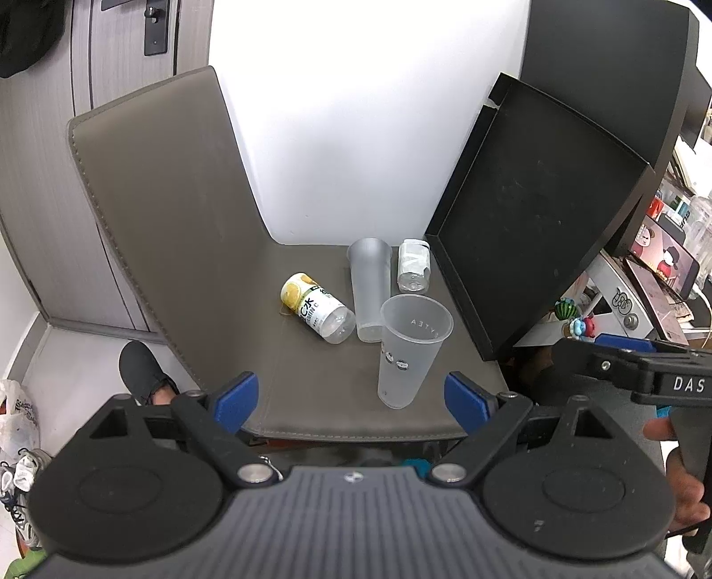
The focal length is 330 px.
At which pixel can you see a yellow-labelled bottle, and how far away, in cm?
[317,307], 49.8 cm

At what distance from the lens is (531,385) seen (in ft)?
2.191

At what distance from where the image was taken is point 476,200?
0.606 meters

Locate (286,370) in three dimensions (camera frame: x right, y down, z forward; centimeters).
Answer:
(-9.6, 10.4, 47.3)

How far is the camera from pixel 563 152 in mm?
389

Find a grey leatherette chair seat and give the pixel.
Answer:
(311, 400)

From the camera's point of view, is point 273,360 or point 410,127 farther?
point 410,127

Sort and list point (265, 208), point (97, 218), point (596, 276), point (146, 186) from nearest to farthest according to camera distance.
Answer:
point (97, 218) → point (146, 186) → point (596, 276) → point (265, 208)

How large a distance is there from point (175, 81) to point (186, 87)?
0.088 feet

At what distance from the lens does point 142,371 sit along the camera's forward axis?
28.38 inches

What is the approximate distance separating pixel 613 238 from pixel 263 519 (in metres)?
0.503

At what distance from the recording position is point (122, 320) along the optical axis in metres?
0.835

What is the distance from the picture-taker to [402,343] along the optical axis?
1.149 feet

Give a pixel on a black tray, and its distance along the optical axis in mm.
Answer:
(543,209), 442 mm

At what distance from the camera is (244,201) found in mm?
528

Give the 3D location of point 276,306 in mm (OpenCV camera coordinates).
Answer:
(-128, 12, 549)

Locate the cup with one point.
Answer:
(411,349)

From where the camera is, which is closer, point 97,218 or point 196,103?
point 97,218

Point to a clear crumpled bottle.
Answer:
[414, 265]

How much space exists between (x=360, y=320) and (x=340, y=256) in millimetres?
198

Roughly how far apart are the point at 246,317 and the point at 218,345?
0.105m

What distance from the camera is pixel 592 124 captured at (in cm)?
32.4
